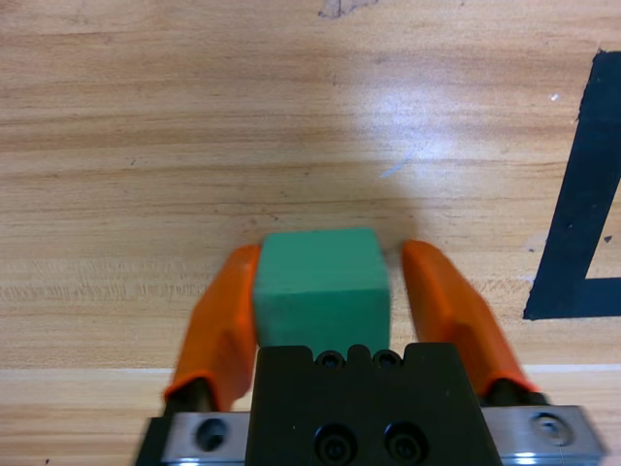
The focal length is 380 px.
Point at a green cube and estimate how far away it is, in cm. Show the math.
Location: (320, 292)
Edges: (254, 298), (389, 289)
Span in pixels = sqrt((389 - 254)^2 + (298 - 289)^2) = 135 px
Physical span: about 3.9 cm
Depth = focal length * physical span / span in pixels = 380 * 3.9 / 135 = 11.0 cm
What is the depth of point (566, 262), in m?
0.150
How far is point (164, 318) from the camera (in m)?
0.166
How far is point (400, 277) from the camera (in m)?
0.154
